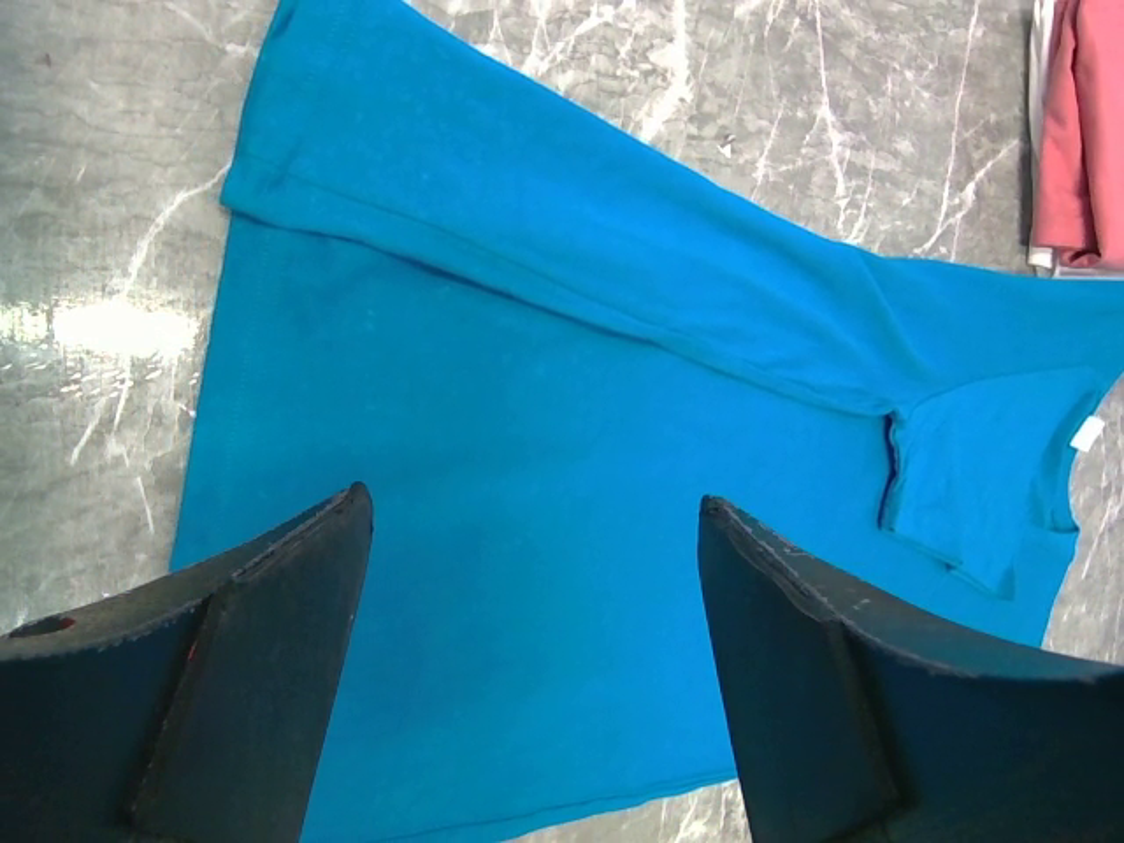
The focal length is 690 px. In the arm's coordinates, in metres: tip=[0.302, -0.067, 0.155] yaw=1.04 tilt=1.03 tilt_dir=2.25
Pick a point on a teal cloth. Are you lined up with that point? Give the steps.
Teal cloth: at (494, 315)
Where the gripper would land if lowered vertically: (363, 481)
Offset right in the picture ≈ 0.054 m
Offset up in the picture ≈ 0.072 m
Picture right, in the arm's axes = (cos(yaw), sin(yaw)) = (cos(1.04), sin(1.04)) = (0.506, 0.862)
Picture up, in the arm's axes = (-sin(yaw), cos(yaw)) = (-0.862, 0.506)
Move = offset right · picture right + offset up · picture up = 0.054 · (0.506, 0.862) + 0.072 · (-0.862, 0.506) = (-0.035, 0.083) m
New position = tip + move = (0.302, -0.067) + (-0.035, 0.083) = (0.267, 0.016) m
Length of the move = √((-0.035)² + 0.083²) = 0.090 m
Lined up (within 0.02 m)? 0.090 ≥ 0.02, so no
